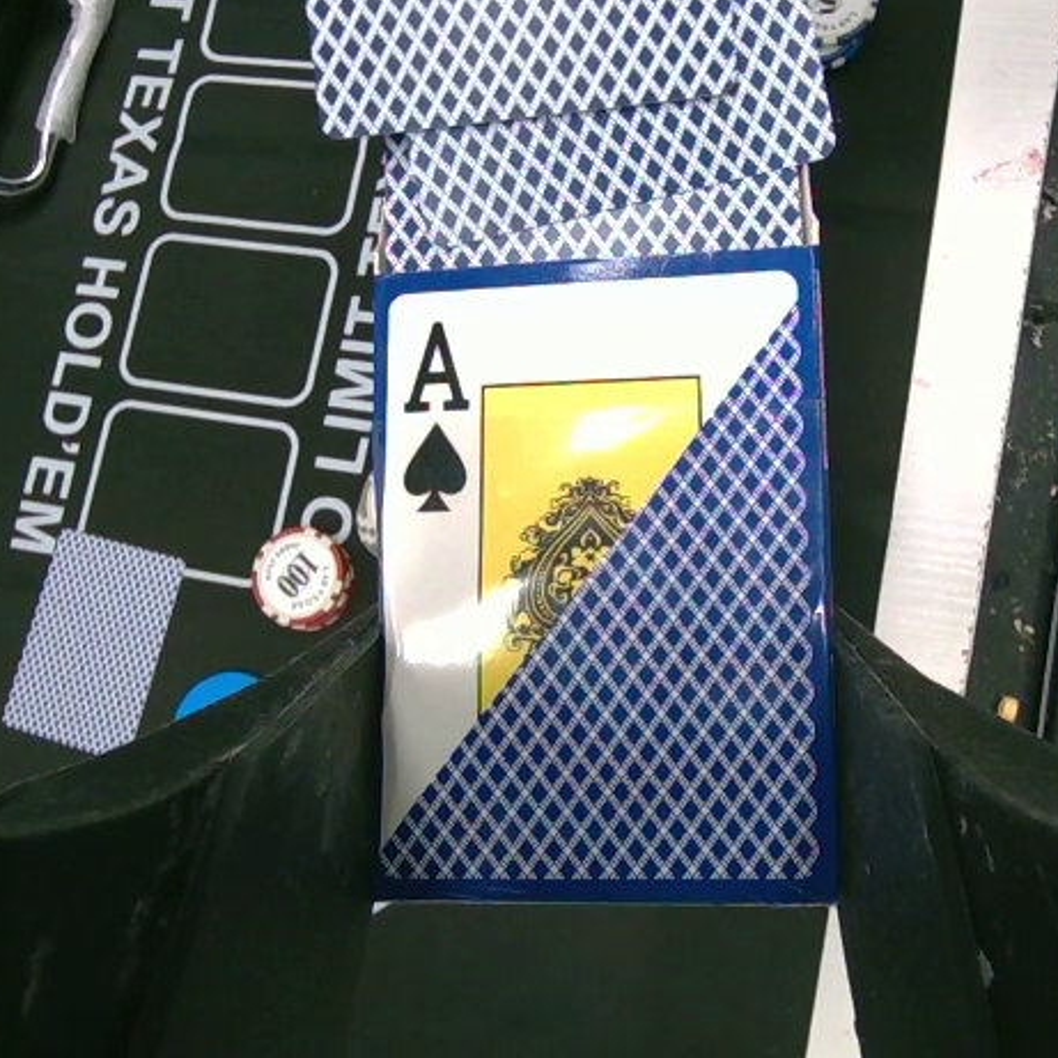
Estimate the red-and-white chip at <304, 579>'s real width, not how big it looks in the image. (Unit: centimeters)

Probably around 4.3 cm.

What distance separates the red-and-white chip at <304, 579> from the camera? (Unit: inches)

14.3 in or so.

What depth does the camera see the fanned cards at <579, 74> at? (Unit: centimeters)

13.1 cm.

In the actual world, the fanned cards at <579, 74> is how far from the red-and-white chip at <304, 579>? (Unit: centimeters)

They're about 28.2 cm apart.

